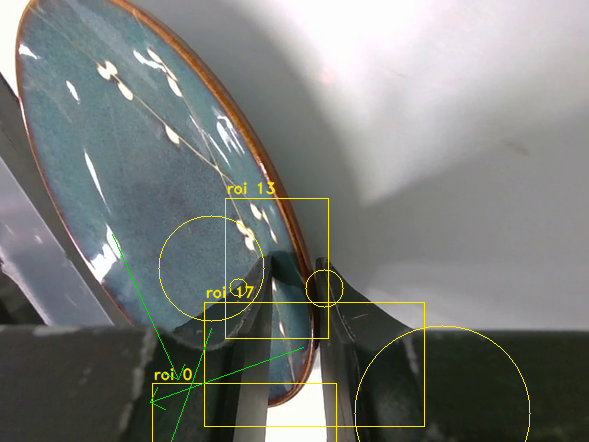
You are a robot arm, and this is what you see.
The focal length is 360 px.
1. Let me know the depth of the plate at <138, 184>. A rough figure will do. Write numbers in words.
Eight inches
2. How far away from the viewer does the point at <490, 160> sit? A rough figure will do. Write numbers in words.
Four inches
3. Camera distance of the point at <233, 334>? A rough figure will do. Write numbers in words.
Three inches
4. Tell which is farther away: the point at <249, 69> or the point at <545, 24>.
The point at <249, 69>
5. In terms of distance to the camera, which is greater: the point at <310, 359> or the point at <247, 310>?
The point at <310, 359>
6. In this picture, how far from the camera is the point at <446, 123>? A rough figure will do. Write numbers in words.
Four inches
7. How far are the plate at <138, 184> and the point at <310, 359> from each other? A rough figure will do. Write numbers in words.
Five inches
